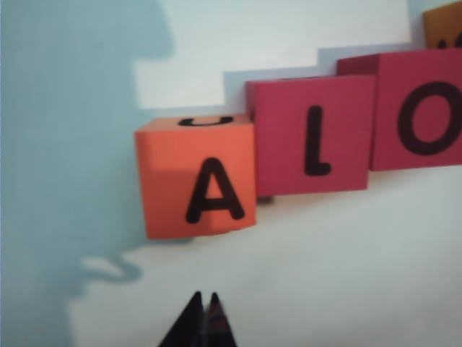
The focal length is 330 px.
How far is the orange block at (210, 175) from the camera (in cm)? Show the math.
True span ≈ 5.0 cm
Endpoints: (140, 179), (254, 173)
Apparent span = sqrt((254 - 140)^2 + (179 - 173)^2) = 114 px
Depth = focal length * true span / apparent span = 330 * 5.0 / 114 = 14.5 cm
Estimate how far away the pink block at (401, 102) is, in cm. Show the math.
True span ≈ 4.9 cm
Endpoints: (398, 52), (407, 167)
Apparent span = sqrt((407 - 398)^2 + (167 - 52)^2) = 115 px
Depth = focal length * true span / apparent span = 330 * 4.9 / 115 = 14.1 cm
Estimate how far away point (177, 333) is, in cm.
7.8
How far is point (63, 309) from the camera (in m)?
0.217
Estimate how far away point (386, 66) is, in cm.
13.5
